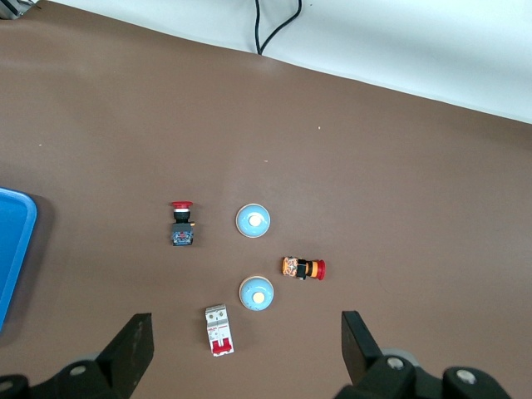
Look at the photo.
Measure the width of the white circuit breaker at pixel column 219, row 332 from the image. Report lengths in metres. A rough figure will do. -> 0.04m
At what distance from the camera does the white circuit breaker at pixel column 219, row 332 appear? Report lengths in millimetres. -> 534mm
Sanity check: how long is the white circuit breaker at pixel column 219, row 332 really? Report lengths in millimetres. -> 80mm
